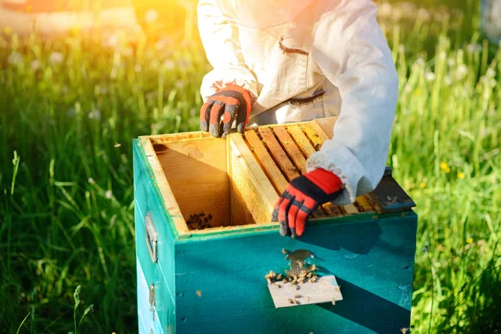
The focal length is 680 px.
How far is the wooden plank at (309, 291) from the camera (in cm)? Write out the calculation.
Edge pixels: (271, 297), (339, 288)
Actual size ≈ 17.6 cm
Size in the image = √((339 − 271)² + (297 − 288)²) = 69 px
Distance = focal length × actual size ÷ size in the image = 680 × 17.6 ÷ 69 = 173.4 cm
